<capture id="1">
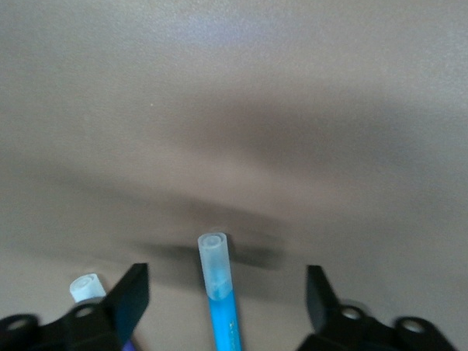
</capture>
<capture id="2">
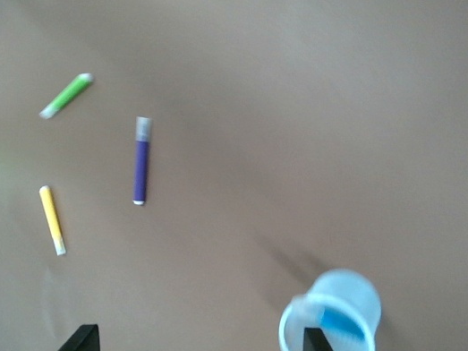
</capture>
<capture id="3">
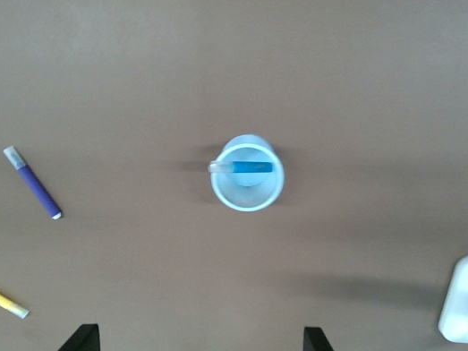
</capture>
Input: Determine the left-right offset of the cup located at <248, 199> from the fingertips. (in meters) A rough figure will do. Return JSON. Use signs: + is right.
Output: {"right_m": 0.04}
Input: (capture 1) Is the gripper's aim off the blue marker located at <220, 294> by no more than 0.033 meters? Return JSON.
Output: {"value": true}
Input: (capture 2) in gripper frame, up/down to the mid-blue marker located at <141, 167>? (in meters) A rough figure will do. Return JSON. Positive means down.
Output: {"down_m": -0.08}
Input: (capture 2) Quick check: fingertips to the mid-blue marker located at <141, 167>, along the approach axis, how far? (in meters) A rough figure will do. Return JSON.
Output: {"value_m": 0.37}
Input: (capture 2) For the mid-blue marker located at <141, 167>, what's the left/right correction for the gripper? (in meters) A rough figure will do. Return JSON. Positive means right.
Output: {"right_m": -0.12}
